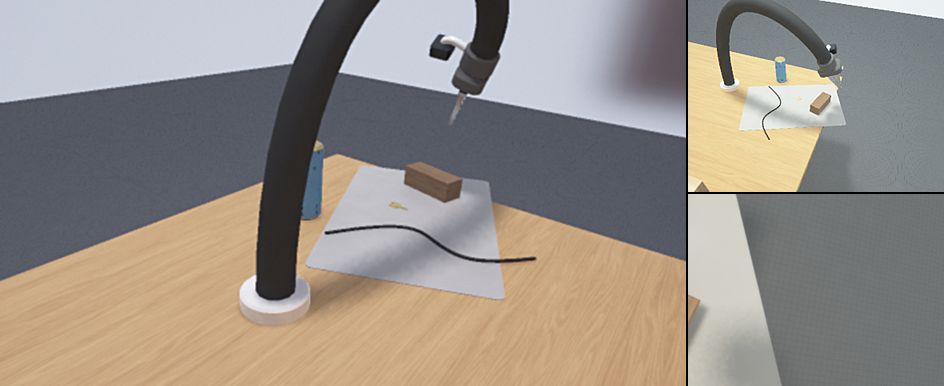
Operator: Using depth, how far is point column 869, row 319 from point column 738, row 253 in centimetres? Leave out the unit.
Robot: 91.7
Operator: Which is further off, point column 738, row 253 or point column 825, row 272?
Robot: point column 825, row 272
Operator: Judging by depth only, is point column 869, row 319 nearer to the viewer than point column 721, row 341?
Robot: no
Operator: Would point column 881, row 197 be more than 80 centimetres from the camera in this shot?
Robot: yes
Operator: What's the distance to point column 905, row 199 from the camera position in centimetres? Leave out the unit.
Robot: 126.1
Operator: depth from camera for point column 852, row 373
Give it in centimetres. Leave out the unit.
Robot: 111.8
